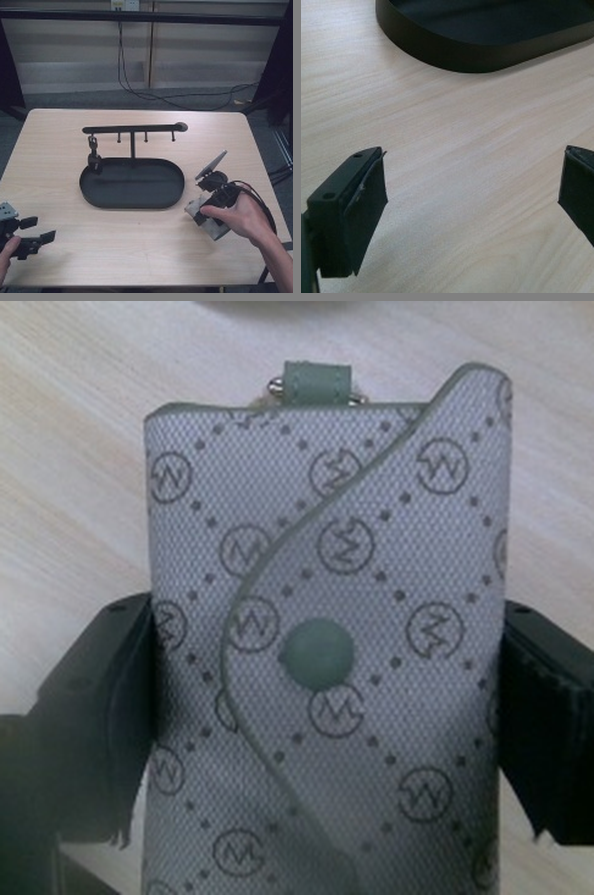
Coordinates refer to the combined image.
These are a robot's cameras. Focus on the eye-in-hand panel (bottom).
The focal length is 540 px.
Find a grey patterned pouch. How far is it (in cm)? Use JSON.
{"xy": [322, 673], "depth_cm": 7.9}
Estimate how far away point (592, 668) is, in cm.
7.3
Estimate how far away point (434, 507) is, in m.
0.077
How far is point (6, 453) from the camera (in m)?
0.179
